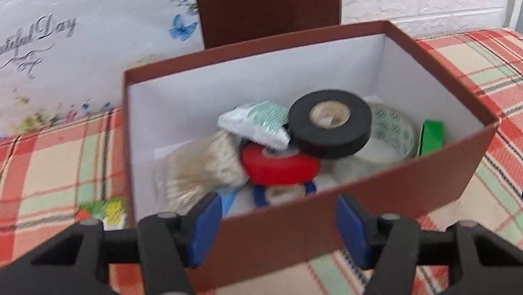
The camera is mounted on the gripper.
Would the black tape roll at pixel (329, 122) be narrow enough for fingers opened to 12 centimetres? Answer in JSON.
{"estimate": true}
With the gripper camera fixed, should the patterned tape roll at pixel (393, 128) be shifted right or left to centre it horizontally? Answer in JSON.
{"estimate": "left"}
